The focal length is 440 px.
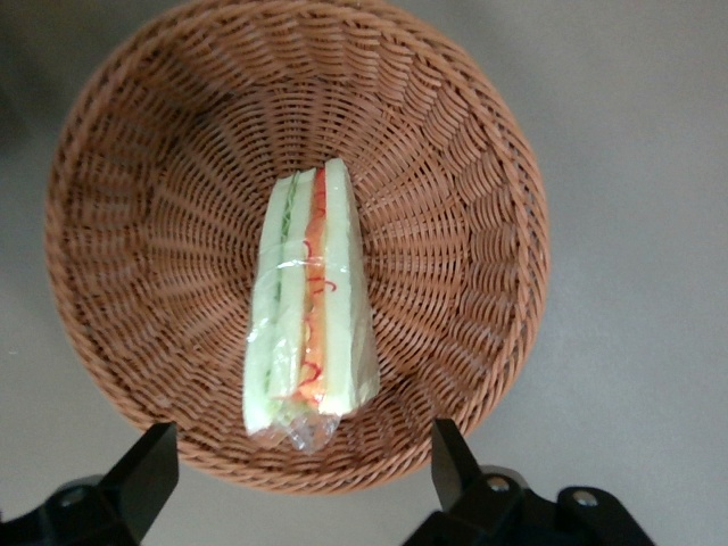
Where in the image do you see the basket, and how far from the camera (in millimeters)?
(455, 205), 276 millimeters

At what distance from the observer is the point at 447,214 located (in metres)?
0.275

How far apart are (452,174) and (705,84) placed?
16.0cm

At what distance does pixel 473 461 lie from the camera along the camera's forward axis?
12.2 cm

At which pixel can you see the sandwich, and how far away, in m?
(309, 313), 0.201 m

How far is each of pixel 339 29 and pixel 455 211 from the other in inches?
4.80

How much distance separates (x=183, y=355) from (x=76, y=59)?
8.31 inches

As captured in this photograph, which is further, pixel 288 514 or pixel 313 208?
pixel 288 514

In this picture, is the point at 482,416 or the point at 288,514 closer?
the point at 482,416

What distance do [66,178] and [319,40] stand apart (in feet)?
0.535

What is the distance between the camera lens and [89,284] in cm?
27.5

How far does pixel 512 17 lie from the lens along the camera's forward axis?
266mm

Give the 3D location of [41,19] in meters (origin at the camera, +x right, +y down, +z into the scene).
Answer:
(-0.214, -0.170, 0.290)

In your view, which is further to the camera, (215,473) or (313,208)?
(215,473)

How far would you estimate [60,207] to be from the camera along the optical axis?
25.4 centimetres

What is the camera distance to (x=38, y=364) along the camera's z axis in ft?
1.110

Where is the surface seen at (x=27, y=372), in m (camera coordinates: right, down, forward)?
(-0.264, 0.073, 0.341)

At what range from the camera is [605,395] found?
0.305m

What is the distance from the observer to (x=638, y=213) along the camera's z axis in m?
0.281
